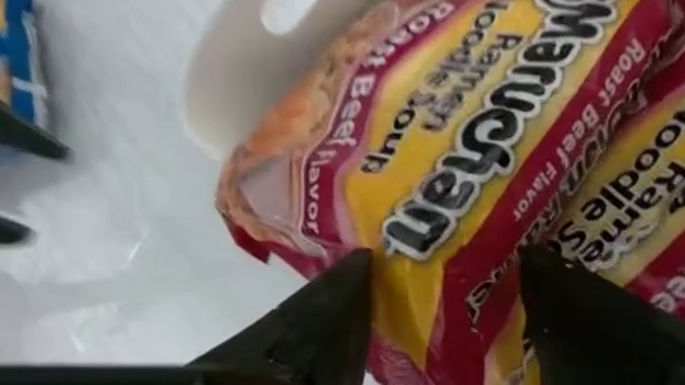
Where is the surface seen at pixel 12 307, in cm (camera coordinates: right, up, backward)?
(-21.4, -7.5, -34.5)

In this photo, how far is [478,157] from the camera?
10.4 cm

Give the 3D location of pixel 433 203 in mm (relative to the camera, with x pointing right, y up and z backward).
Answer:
(20, -2, -104)

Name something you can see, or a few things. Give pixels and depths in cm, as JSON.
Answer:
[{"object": "top red packet", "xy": [472, 166], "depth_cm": 10.3}]

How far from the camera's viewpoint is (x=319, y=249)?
123mm

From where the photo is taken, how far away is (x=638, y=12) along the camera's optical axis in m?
0.109

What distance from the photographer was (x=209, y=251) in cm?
26.4

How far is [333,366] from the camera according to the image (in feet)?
0.229

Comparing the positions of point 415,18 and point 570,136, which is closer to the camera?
point 570,136

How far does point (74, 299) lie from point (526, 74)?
30.3 cm

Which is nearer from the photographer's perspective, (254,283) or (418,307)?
(418,307)

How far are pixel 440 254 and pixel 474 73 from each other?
0.161ft

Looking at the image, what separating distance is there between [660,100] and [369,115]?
0.073 meters

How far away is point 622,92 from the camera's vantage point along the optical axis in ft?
0.352

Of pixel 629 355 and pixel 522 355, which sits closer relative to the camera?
pixel 629 355

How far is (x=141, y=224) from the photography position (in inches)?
11.38

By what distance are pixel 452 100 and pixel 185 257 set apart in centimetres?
19.8

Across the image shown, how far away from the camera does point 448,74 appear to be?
0.123 metres
